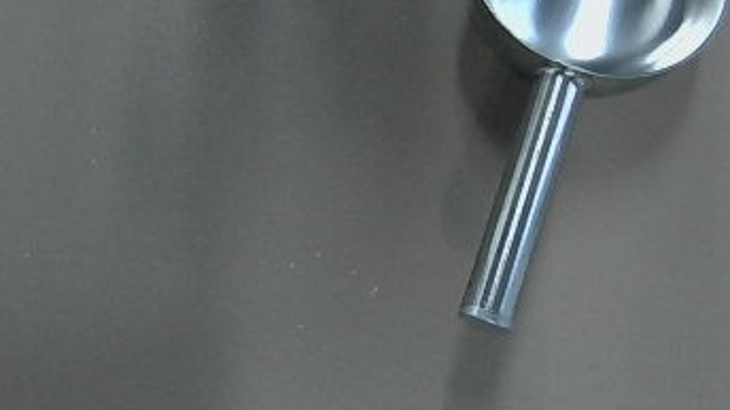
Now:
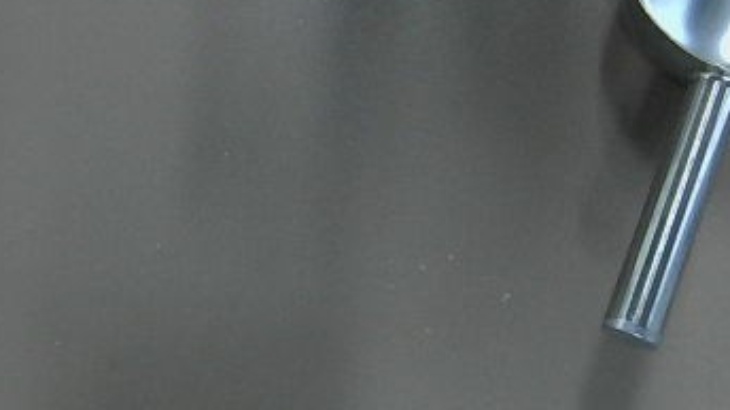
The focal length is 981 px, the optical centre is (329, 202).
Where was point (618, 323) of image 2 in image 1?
[473, 311]
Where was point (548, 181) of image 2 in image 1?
[411, 177]
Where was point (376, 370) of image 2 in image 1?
[250, 368]
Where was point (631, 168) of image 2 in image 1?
[488, 162]
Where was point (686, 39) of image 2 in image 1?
[532, 36]
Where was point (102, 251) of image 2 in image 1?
out of view
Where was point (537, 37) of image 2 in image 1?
[396, 37]
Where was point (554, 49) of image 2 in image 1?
[413, 49]
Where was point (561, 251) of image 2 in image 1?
[425, 244]
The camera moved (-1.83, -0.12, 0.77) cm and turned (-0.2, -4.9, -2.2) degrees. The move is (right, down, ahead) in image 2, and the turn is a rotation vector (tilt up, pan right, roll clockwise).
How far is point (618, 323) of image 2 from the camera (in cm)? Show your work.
Match in image 1: (473, 311)
Lens distortion: small
With the camera's turn undone = (473, 311) rotated by (0.2, 4.9, 2.2) degrees = (556, 316)
Shift in x = 556 - 618 = -62 px
Pixels from centre = 556 - 329 = 227 px
Depth = (focal length * move right - pixels from centre * move ahead) / shift = (981 * (-1.83) - 227 * 0.77) / (-62) = (-1795.23 - 174.79) / (-62) = -1970.02 / (-62) = 31.8 cm
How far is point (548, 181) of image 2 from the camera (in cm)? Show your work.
Match in image 1: (411, 177)
Lens distortion: small
With the camera's turn undone = (411, 177) rotated by (0.2, 4.9, 2.2) degrees = (497, 178)
Shift in x = 497 - 548 = -51 px
Pixels from centre = 497 - 329 = 168 px
Depth = (focal length * move right - pixels from centre * move ahead) / shift = (981 * (-1.83) - 168 * 0.77) / (-51) = (-1795.23 - 129.36) / (-51) = -1924.59 / (-51) = 37.7 cm
